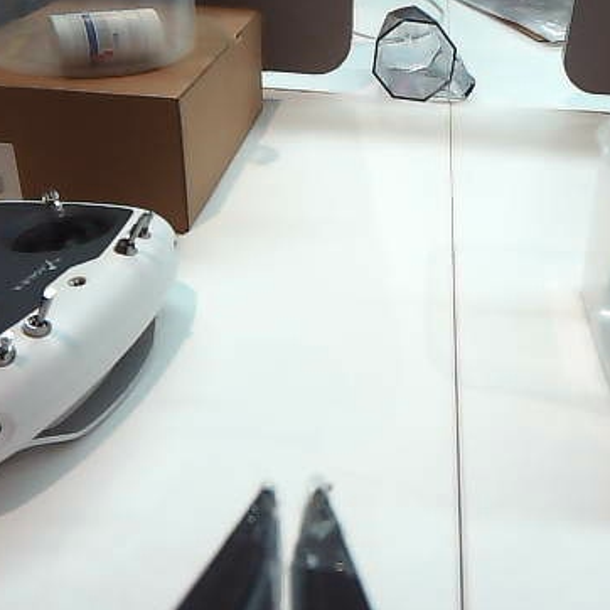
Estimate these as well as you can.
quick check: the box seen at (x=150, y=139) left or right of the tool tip left
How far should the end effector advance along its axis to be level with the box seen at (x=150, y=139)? approx. 346 millimeters
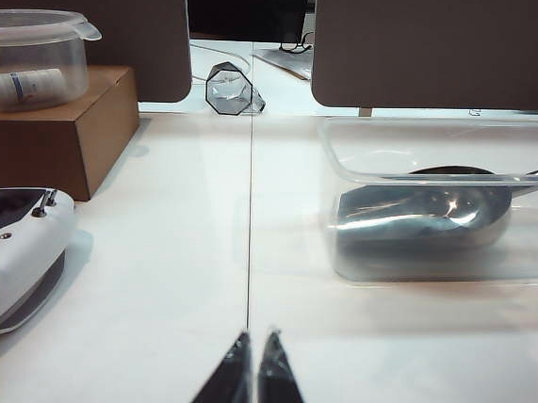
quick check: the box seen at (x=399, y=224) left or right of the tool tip right
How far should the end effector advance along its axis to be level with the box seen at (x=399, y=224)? approx. 212 millimeters
